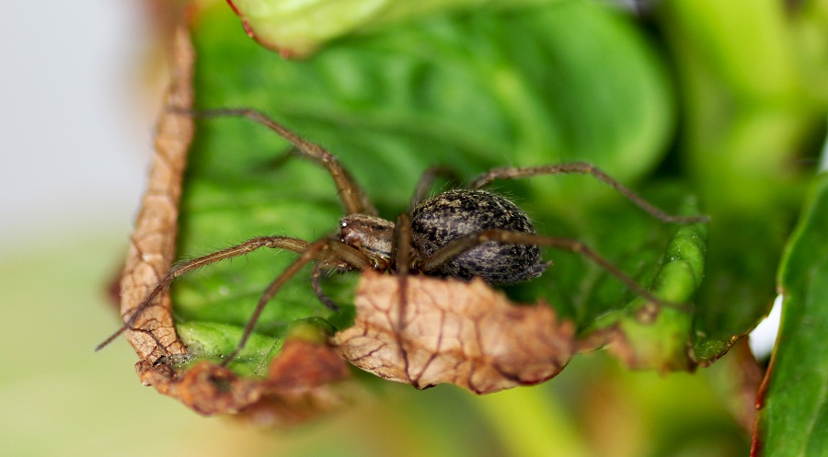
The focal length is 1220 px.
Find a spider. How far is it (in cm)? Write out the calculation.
Location: (413, 237)
Opposite edges: (100, 343), (707, 219)
Span in the image = √((707 - 100)² + (343 - 219)²) = 620 px
Real span ≈ 2.9 cm
Depth = focal length × real span / span in the image = 1220 × 2.9 / 620 = 5.7 cm
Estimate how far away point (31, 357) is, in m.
0.075
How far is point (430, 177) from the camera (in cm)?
6.1
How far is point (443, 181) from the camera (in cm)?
6.2
